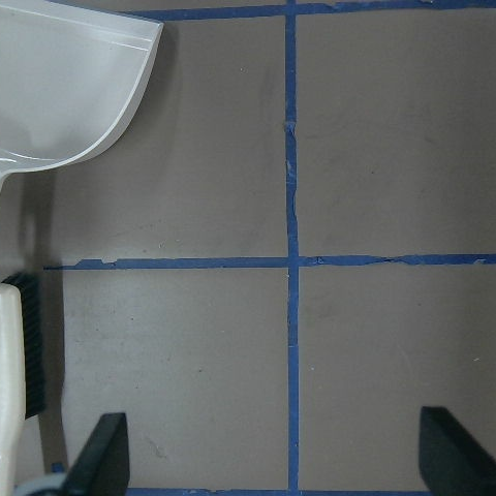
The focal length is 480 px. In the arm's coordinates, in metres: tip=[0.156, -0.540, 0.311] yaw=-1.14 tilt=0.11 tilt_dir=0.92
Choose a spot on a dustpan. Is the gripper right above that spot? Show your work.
Dustpan: pixel (18, 85)
Going straight down, the gripper lands at: (265, 302)
Error right in the picture ≈ -0.235 m
Error up in the picture ≈ 0.217 m
Picture right, in the arm's axes = (cos(yaw), sin(yaw)) = (cos(-1.14), sin(-1.14)) = (0.418, -0.909)
Picture up, in the arm's axes = (-sin(yaw), cos(yaw)) = (0.909, 0.418)
Move = error right · picture right + error up · picture up = -0.235 · (0.418, -0.909) + 0.217 · (0.909, 0.418) = (0.099, 0.304) m
New position = tip + move = (0.156, -0.540) + (0.099, 0.304) = (0.255, -0.236) m
Length of the move = √(0.099² + 0.304²) = 0.320 m
Lined up (within 0.02 m)? 0.320 ≥ 0.02, so no
